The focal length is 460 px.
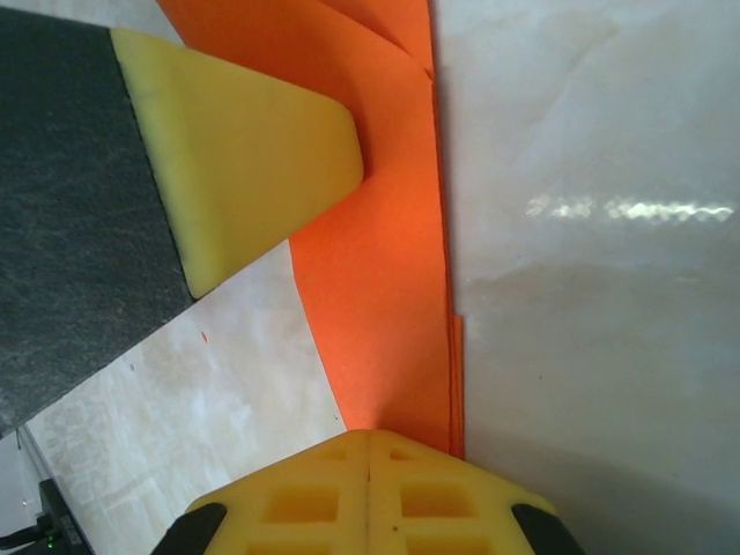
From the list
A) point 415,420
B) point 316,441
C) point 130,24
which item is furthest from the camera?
point 130,24

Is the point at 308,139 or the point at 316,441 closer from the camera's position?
the point at 308,139

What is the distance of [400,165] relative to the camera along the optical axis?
7.7 centimetres

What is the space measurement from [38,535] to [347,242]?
17.17 inches

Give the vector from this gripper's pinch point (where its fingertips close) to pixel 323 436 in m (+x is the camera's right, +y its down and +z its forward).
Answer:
(-0.012, 0.002, 0.016)

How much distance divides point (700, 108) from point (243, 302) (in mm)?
108

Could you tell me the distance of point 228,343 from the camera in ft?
0.445

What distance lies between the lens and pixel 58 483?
0.394 metres

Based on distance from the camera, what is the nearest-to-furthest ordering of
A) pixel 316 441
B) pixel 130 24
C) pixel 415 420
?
1. pixel 415 420
2. pixel 316 441
3. pixel 130 24

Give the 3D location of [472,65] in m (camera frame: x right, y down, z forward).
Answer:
(0.016, -0.033, 0.069)

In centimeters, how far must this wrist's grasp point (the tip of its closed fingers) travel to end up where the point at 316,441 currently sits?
2.3

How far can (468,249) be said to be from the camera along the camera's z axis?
7.4 centimetres

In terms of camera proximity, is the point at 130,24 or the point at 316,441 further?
the point at 130,24

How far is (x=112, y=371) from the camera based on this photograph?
225 millimetres

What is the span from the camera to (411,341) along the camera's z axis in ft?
0.271

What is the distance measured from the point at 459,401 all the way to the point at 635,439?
0.027 meters

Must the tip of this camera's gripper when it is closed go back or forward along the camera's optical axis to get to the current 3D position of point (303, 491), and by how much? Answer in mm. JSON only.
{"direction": "back", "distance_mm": 23}

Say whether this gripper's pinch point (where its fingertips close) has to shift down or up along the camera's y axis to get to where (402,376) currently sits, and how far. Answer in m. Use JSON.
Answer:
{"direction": "up", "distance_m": 0.018}

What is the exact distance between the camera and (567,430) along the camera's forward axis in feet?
0.218

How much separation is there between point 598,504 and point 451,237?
4.5 centimetres

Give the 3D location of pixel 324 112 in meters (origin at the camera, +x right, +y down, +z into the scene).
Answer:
(-0.007, -0.026, 0.070)

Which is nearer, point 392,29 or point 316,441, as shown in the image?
point 392,29

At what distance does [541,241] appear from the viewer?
0.066 m

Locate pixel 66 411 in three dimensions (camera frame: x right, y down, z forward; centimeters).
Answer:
(-21.9, 9.3, 32.4)

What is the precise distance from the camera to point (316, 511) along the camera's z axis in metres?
0.071

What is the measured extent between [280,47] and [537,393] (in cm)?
7.9

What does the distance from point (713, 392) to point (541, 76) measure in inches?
1.80
